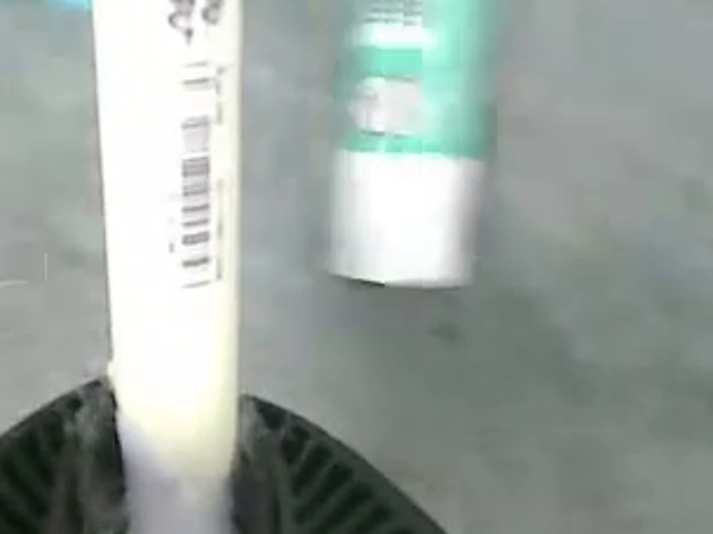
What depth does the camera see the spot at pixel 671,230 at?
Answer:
about 203 millimeters
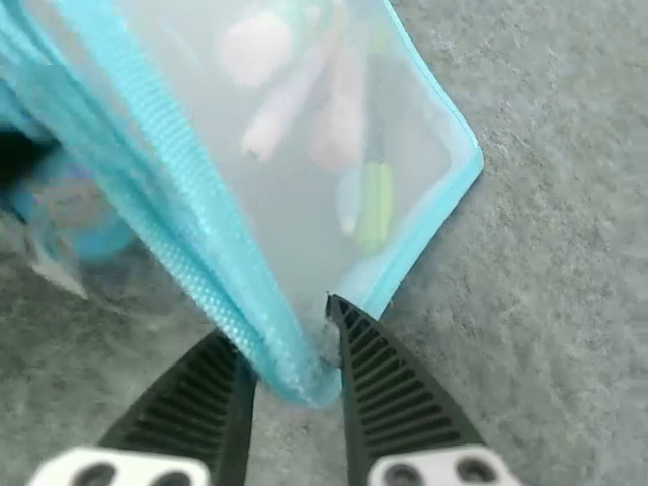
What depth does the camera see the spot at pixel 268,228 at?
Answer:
about 198 millimeters
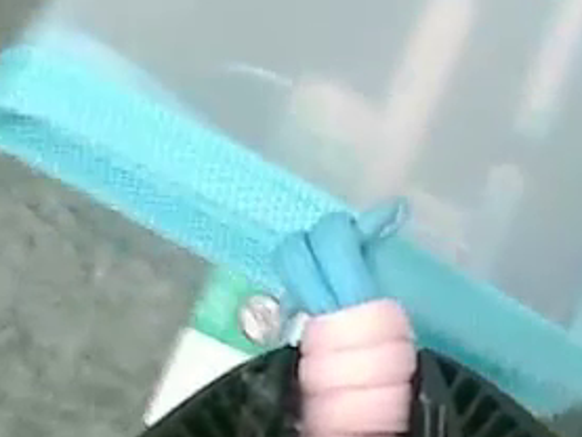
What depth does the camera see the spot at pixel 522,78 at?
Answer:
about 210 millimeters
